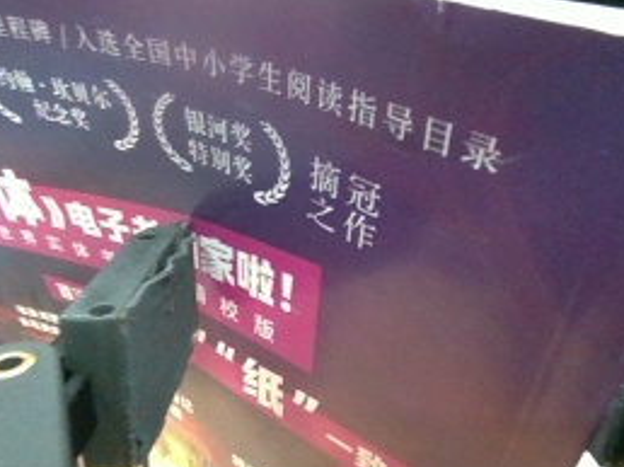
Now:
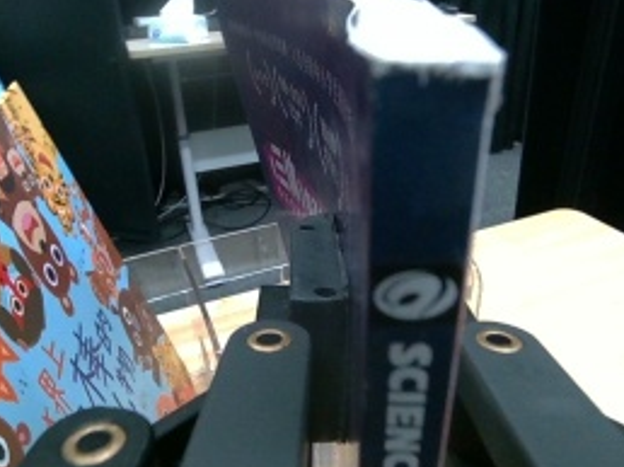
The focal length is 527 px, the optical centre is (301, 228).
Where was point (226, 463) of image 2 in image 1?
on the gripper
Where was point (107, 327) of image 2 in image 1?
out of view
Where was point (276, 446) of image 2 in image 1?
on the gripper
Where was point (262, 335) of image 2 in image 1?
on the gripper
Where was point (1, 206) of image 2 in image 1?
out of view
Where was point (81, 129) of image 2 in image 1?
out of view
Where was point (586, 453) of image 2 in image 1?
on the gripper
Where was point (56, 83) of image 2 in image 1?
out of view
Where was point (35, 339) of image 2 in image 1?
out of view
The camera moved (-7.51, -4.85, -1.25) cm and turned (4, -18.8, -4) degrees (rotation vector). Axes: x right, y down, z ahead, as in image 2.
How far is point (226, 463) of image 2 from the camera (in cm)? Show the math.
In image 1: it moves with the camera, so can't triangulate
Estimated depth ~ 5.2 cm
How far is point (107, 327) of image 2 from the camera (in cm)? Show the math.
In image 1: out of view, so can't triangulate
Estimated depth ~ 28.3 cm
